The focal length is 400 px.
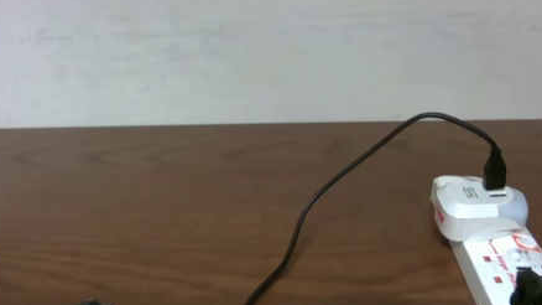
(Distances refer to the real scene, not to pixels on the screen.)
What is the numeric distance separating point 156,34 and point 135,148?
0.536 feet

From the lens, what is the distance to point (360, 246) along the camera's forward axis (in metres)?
0.362

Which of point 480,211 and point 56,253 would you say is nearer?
point 480,211

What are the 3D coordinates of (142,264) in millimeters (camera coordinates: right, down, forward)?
(-115, 101, 363)

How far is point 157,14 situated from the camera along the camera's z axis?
0.574m

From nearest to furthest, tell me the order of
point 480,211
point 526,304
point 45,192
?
point 526,304 → point 480,211 → point 45,192

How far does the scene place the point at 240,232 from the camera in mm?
395

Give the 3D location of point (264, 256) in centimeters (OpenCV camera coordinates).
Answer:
(-0.6, 9.4, 36.0)

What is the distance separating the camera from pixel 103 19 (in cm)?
58.7

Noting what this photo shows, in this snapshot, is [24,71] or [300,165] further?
[24,71]

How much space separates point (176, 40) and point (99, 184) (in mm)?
228

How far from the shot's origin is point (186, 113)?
63.7 centimetres

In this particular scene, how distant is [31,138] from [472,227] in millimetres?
626

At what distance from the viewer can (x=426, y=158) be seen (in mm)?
501

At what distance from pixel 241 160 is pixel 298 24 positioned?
0.658ft

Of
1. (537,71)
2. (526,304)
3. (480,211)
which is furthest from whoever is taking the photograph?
(537,71)

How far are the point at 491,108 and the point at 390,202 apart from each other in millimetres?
274

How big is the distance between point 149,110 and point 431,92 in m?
0.427

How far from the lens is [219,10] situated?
1.841 ft

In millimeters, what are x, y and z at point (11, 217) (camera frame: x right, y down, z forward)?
(-281, 71, 447)

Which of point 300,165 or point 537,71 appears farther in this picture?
point 537,71

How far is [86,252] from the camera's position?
0.385 metres

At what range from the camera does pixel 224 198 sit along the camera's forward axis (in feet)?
1.476
